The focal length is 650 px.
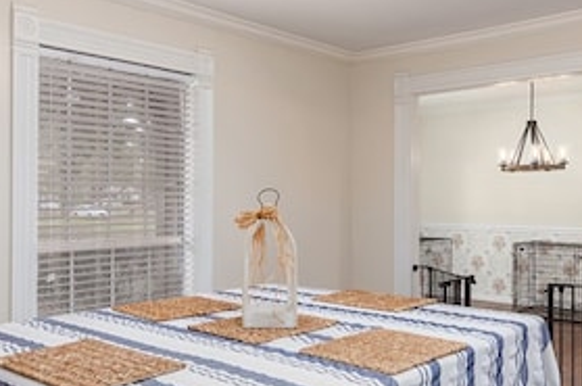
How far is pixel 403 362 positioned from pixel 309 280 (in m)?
2.81

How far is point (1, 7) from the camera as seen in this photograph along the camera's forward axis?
2.89 m

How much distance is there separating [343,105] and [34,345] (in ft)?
11.4

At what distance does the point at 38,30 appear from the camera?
3.01 meters

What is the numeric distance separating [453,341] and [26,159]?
6.77 ft

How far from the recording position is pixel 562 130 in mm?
7587

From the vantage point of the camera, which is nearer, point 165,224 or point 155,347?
point 155,347

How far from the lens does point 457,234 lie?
823 centimetres

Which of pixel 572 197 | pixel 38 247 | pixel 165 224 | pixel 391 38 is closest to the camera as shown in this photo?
pixel 38 247

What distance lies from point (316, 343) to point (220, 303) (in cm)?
76

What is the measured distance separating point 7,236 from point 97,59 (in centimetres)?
103

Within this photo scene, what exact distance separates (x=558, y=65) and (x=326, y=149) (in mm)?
1620

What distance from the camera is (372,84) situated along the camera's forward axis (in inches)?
195

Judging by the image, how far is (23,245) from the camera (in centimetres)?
296

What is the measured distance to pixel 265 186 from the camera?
14.0ft

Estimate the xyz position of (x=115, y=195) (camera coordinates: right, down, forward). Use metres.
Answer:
(-0.95, 0.01, 3.41)

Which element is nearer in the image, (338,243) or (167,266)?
(167,266)

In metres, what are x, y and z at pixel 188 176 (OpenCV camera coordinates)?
(-0.62, -0.10, 3.81)

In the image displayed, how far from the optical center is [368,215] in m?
4.95

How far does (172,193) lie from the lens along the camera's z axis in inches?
147

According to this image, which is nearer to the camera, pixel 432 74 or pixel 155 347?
pixel 155 347

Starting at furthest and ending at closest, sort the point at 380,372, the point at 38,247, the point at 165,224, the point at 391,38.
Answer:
the point at 391,38, the point at 165,224, the point at 38,247, the point at 380,372

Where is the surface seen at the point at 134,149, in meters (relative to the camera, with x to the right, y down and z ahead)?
(-0.87, -0.24, 3.51)
